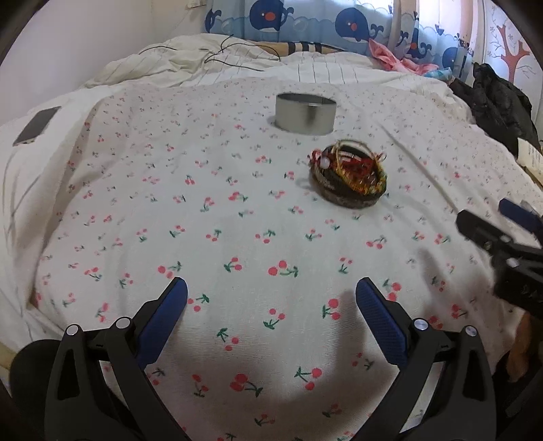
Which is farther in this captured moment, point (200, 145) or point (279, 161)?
point (200, 145)

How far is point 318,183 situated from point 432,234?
134 mm

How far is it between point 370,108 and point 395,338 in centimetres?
49.8

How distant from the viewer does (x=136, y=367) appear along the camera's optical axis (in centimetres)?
4.3

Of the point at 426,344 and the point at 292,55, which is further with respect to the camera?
the point at 292,55

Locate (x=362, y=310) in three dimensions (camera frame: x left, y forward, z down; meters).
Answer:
(-0.051, 0.100, 0.049)

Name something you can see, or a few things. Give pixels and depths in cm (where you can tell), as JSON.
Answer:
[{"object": "phone", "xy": [35, 125]}, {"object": "black jacket", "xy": [499, 101]}, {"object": "round silver tin", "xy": [305, 113], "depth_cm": 27.6}, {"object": "cherry-print cloth", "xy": [237, 220], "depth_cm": 16.6}]

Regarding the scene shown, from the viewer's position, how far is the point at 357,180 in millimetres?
191

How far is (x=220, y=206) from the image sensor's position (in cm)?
18.3

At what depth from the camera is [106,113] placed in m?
0.265

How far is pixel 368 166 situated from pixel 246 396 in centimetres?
23.7

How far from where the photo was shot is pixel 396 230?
162 millimetres

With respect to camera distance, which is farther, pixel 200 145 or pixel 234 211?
pixel 200 145

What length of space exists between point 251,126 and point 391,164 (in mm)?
215

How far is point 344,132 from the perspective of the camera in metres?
0.300

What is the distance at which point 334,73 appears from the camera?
0.604m

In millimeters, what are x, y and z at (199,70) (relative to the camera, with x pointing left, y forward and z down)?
(288, 659, -619)

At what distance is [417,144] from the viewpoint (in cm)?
26.7
